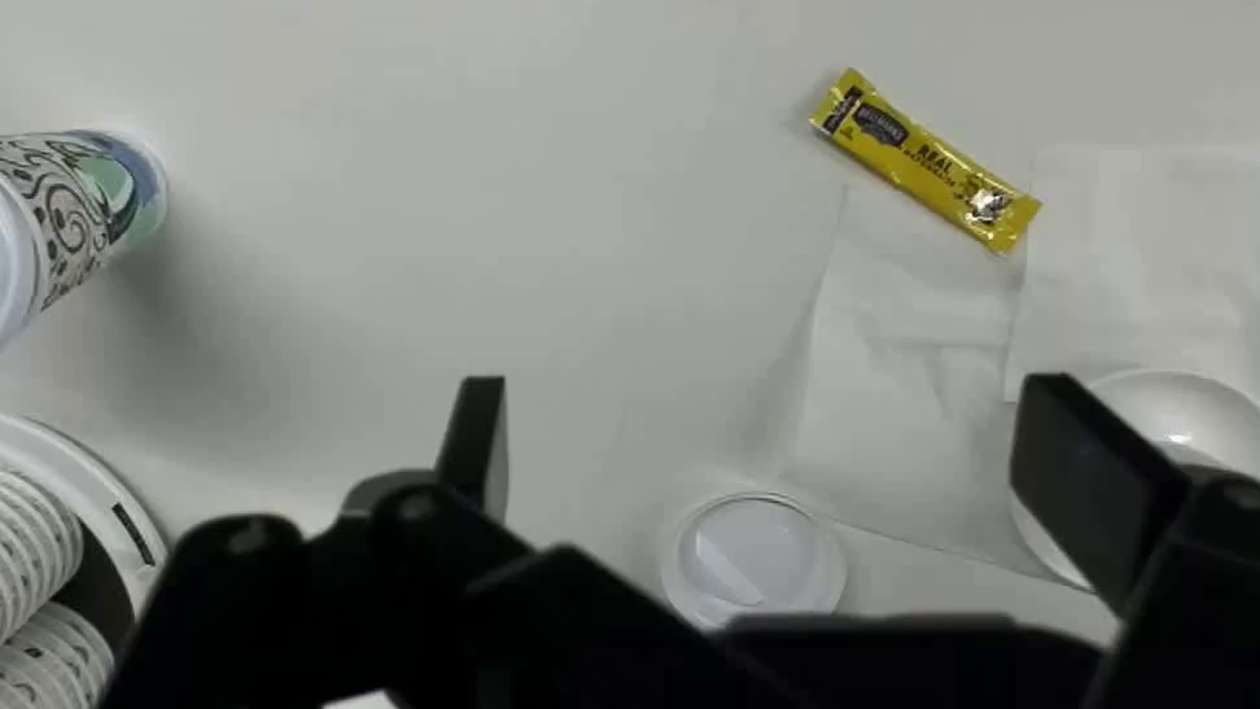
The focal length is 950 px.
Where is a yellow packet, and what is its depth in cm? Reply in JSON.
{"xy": [926, 161], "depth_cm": 41.4}
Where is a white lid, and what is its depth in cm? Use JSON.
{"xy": [755, 559], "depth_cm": 49.8}
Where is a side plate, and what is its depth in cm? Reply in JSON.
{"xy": [1208, 406], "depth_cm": 42.7}
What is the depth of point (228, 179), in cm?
47.4
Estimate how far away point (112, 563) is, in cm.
54.4
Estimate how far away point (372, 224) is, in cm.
47.1
